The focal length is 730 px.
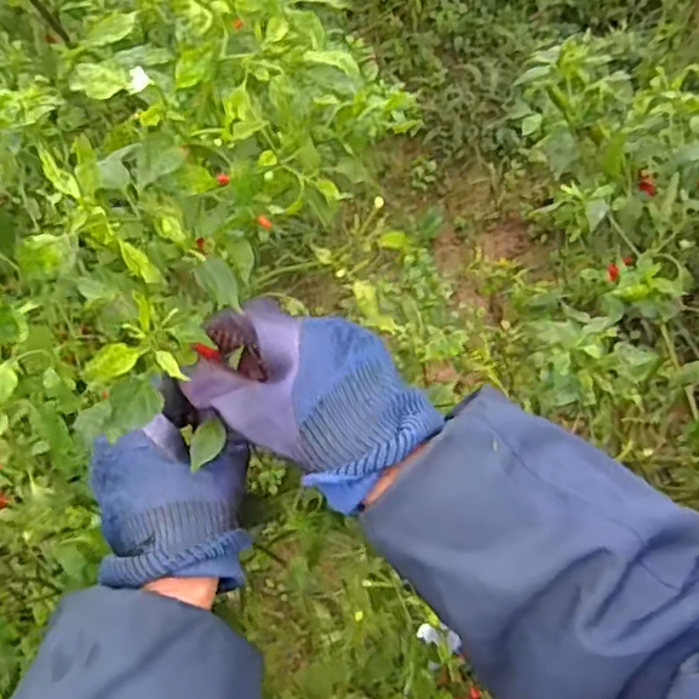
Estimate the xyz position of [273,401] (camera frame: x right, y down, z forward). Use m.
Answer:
(-0.037, 0.025, 0.352)

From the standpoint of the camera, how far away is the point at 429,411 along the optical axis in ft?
1.232

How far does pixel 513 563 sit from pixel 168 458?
178 mm

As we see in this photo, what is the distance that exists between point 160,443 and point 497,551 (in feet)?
0.578

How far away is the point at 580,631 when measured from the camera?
0.322 meters

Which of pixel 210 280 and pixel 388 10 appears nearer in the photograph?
pixel 210 280

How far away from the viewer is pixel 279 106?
13.75 inches

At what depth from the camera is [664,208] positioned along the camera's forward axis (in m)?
0.573

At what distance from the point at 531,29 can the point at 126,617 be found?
2035 millimetres

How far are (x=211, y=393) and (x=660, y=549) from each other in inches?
9.12

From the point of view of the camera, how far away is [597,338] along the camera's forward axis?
0.482 meters

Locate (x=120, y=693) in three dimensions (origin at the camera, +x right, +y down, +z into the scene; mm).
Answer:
(-102, 154, 322)

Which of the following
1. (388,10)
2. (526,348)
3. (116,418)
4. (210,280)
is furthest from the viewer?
(388,10)

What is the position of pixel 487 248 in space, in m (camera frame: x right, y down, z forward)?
(0.333, -0.243, 1.777)

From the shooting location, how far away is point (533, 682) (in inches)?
13.34

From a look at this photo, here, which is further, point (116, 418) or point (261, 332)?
point (261, 332)

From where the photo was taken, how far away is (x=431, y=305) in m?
1.025

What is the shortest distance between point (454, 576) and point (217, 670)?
119 mm

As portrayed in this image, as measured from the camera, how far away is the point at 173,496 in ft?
1.224

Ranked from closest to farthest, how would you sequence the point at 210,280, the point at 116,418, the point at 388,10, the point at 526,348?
1. the point at 116,418
2. the point at 210,280
3. the point at 526,348
4. the point at 388,10

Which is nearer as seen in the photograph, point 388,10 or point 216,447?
point 216,447

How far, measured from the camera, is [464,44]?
2.003 m

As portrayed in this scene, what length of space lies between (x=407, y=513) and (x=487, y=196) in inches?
63.66
